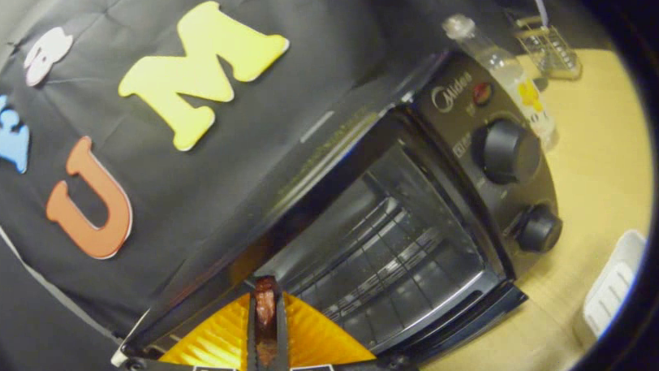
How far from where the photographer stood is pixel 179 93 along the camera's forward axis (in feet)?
1.514

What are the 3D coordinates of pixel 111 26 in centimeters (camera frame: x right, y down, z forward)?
(-52.5, -50.5, 37.8)

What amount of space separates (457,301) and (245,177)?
1.478 feet

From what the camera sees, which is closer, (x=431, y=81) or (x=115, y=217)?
(x=431, y=81)

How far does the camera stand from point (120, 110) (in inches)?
17.36

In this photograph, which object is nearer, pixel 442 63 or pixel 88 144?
pixel 442 63

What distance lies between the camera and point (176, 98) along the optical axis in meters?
0.462

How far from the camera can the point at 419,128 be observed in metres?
0.117

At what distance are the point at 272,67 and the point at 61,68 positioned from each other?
2.100 feet

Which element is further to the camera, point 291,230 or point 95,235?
point 95,235

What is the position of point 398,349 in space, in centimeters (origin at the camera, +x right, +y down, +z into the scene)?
(7.7, 16.7, 19.2)

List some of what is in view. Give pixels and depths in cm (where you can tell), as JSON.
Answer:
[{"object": "electric oven", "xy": [390, 235]}, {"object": "food", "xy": [264, 299], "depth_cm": 11.7}]

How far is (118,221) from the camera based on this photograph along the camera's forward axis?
1.510ft

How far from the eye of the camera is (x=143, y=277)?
470 mm

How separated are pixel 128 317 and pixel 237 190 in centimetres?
50.0

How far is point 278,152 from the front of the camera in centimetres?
50.7

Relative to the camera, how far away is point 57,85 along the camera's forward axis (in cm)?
36.9

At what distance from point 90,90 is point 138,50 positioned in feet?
0.584
